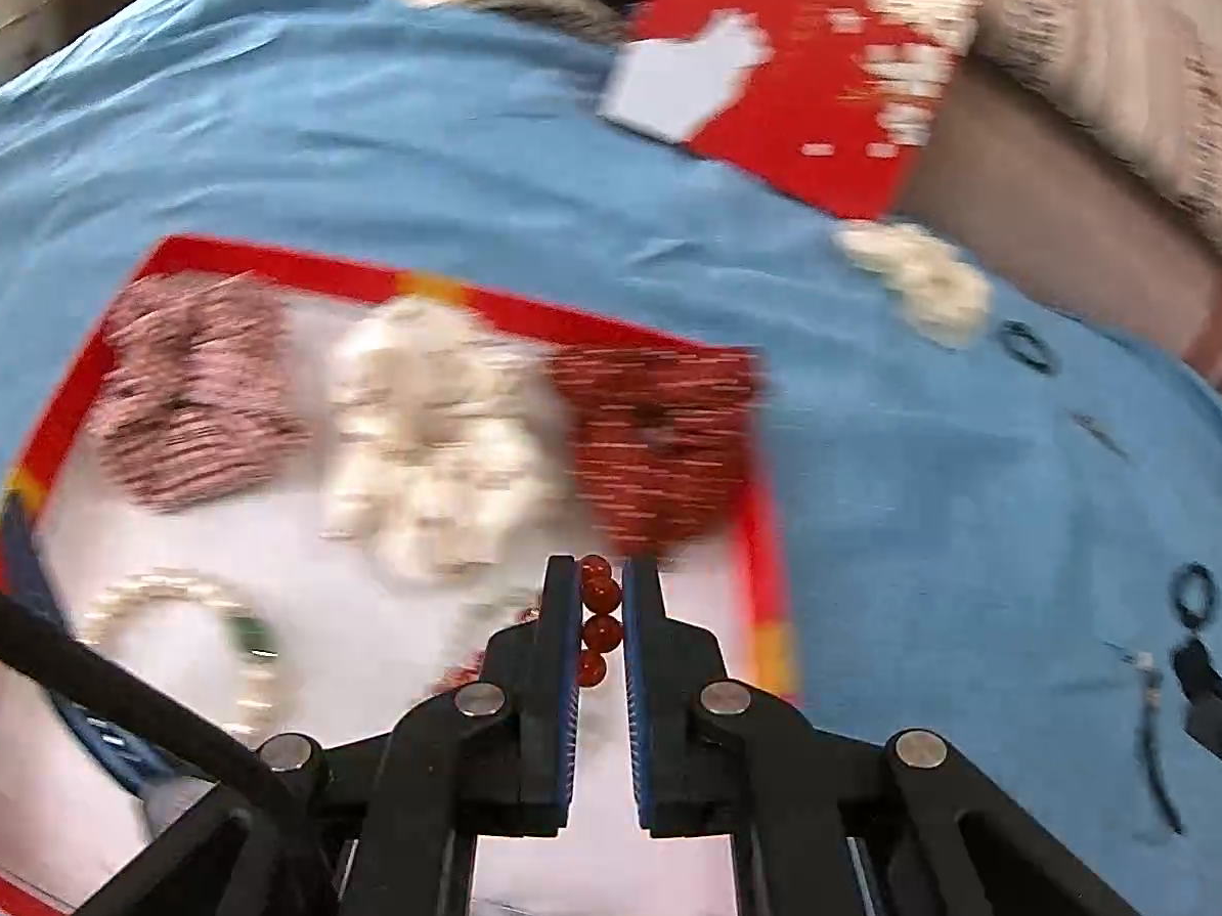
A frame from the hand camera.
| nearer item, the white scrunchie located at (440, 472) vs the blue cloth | The white scrunchie |
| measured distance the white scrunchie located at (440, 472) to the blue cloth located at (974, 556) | 265 millimeters |
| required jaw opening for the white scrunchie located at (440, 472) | 64 millimeters |
